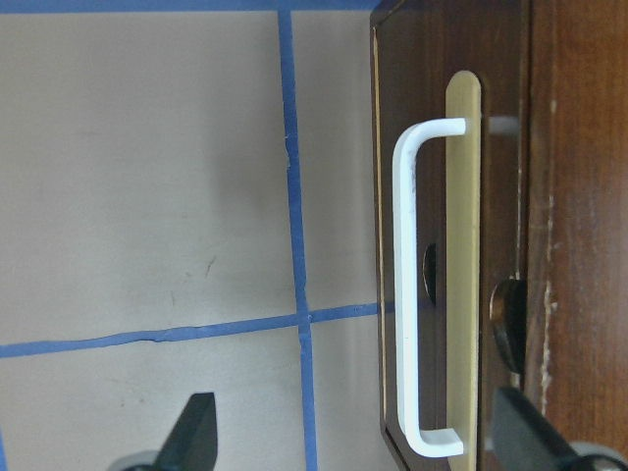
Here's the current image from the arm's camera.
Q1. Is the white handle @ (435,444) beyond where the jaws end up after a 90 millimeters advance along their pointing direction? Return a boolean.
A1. false

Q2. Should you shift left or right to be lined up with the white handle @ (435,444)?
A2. right

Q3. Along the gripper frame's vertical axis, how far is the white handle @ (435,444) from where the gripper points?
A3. 53 millimeters down

